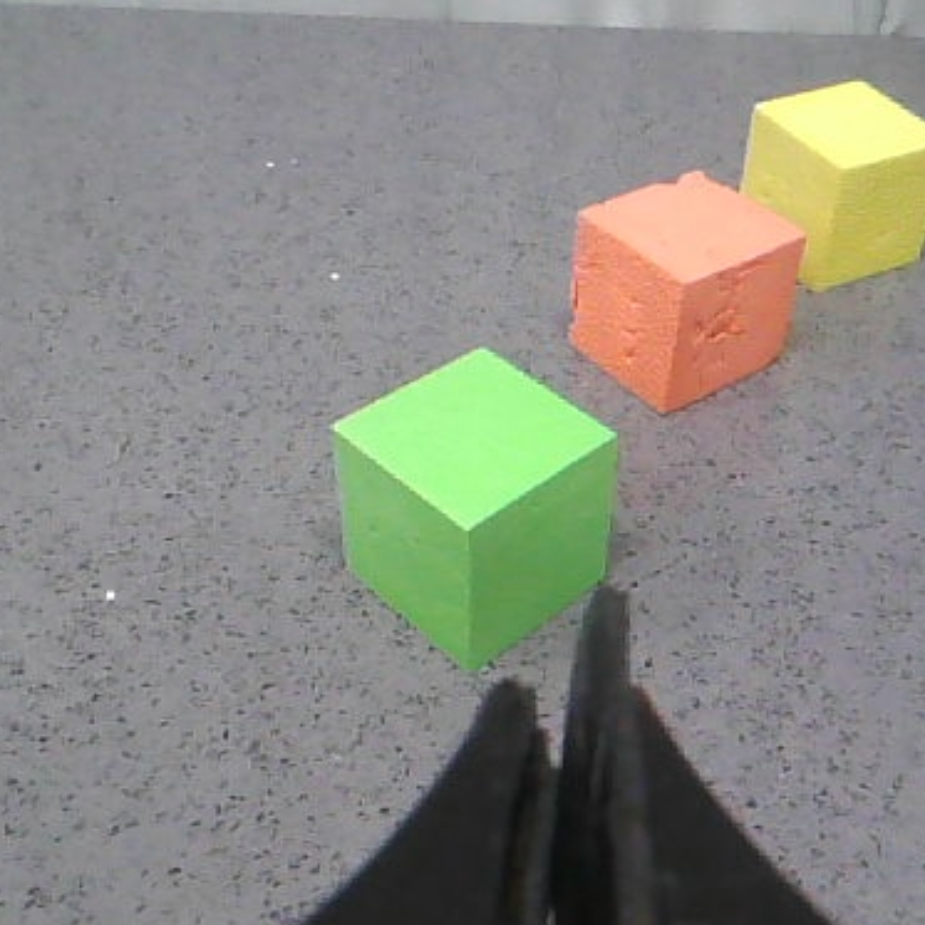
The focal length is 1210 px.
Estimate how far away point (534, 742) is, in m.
0.11
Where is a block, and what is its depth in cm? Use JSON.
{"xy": [474, 474], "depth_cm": 34.2}
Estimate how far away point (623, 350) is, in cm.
46.3
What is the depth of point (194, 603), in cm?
38.3
